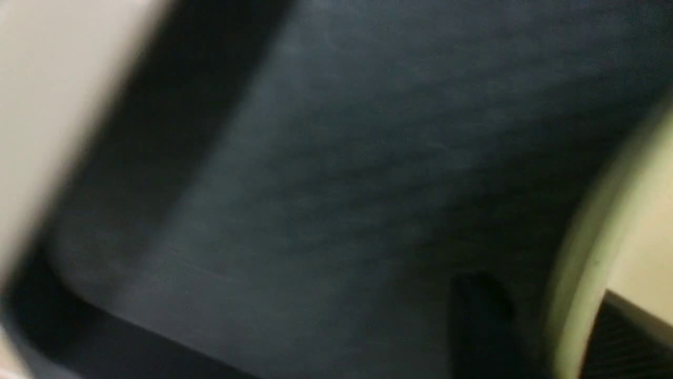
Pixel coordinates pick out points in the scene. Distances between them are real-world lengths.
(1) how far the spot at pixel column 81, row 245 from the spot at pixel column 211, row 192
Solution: Roughly 4.2 centimeters.
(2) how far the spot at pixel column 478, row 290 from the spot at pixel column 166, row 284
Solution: Roughly 9.8 centimeters.
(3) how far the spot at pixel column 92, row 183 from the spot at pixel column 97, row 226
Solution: Roughly 1.3 centimeters.
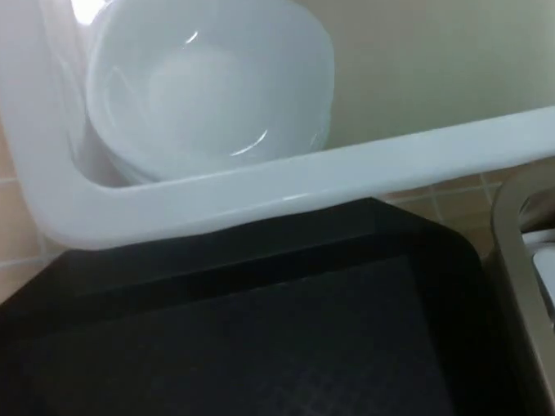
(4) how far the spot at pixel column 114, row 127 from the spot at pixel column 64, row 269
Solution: Roughly 7.7 centimeters.
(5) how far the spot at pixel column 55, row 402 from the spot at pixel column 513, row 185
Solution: Roughly 26.6 centimeters.
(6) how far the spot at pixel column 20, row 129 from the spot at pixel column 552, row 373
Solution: Roughly 26.4 centimeters.
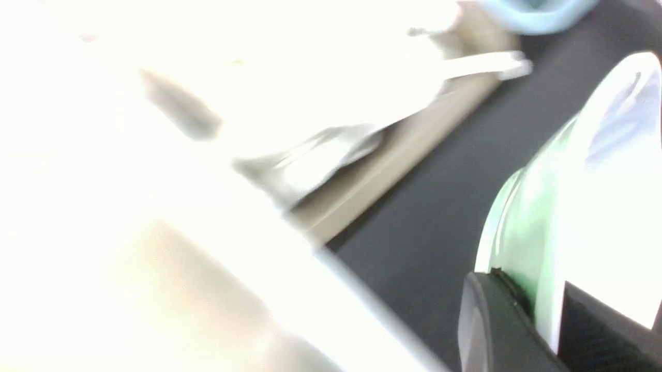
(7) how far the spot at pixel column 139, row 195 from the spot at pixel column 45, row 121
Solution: Roughly 8.7 centimeters.
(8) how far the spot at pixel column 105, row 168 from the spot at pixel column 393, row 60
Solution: Roughly 22.3 centimeters.
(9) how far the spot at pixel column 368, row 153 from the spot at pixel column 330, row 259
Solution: Roughly 10.0 centimeters.
